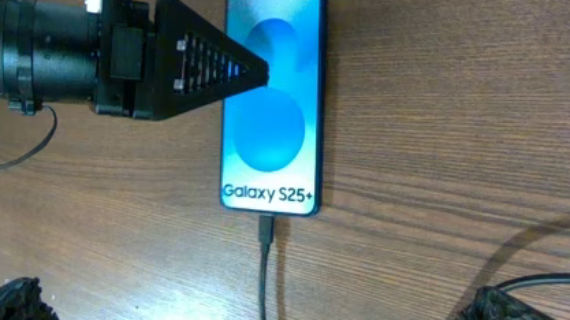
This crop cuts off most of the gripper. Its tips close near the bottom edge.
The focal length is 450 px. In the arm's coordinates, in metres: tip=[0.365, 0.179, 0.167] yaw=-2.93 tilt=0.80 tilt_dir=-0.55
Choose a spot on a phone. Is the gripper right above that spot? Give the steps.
Phone: at (278, 19)
Going straight down, the gripper lands at: (457, 234)
Offset right in the image ≈ -0.108 m
Offset up in the image ≈ 0.138 m
Image right, in the arm's axes = (cos(yaw), sin(yaw)) = (cos(-2.93), sin(-2.93)) = (-0.978, -0.210)
Image up, in the arm's axes = (-sin(yaw), cos(yaw)) = (0.210, -0.978)
Move = offset right · image right + offset up · image up = -0.108 · (-0.978, -0.210) + 0.138 · (0.210, -0.978) = (0.135, -0.112) m
New position = tip + move = (0.365, 0.179) + (0.135, -0.112) = (0.500, 0.067) m
Length of the move = √(0.135² + (-0.112)²) = 0.175 m
Lined up (within 0.02 m)? 0.175 ≥ 0.02, so no
